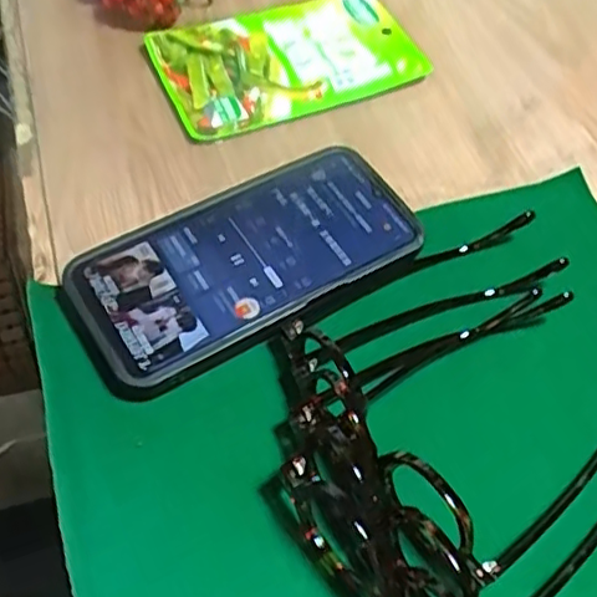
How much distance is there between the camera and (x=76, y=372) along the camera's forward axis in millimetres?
316

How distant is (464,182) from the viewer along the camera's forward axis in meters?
0.40

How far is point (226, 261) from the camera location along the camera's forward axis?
13.64 inches

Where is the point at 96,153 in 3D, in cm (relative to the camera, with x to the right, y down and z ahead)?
(-11.3, -8.1, 41.0)

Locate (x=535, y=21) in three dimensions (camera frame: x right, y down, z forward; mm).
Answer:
(162, -189, 493)

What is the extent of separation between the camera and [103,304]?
327 mm

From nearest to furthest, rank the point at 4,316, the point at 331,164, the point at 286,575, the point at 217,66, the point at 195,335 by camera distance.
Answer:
the point at 286,575 < the point at 195,335 < the point at 331,164 < the point at 217,66 < the point at 4,316

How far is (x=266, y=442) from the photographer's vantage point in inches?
12.16

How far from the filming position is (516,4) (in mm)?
506

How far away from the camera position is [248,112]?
431 millimetres

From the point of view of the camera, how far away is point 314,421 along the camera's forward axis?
30.1 cm

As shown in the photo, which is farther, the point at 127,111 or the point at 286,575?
the point at 127,111

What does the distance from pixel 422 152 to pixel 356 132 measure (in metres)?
0.04

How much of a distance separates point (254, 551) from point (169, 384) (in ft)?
0.26

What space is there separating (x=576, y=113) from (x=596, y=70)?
45mm

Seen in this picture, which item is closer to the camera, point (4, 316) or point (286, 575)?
point (286, 575)

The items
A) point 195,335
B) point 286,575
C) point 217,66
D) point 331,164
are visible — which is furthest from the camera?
point 217,66

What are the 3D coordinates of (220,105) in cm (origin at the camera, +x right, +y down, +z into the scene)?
(-4.5, -11.3, 42.7)

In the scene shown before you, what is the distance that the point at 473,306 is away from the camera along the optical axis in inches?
13.72

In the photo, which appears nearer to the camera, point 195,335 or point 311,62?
point 195,335

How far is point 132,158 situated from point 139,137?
0.01 meters

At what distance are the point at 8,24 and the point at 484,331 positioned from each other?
1.184 feet

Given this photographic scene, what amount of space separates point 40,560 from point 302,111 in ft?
2.64
